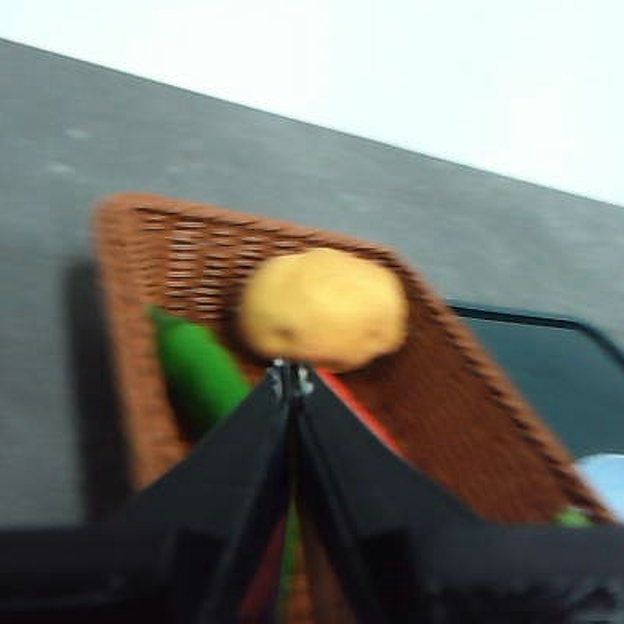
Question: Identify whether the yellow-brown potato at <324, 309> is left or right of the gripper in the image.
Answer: Easy: right.

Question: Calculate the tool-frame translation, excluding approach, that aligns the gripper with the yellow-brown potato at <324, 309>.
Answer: Move the gripper 1.5cm to the right and 8.4cm down.

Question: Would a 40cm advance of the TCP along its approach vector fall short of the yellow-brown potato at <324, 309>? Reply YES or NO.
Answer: NO

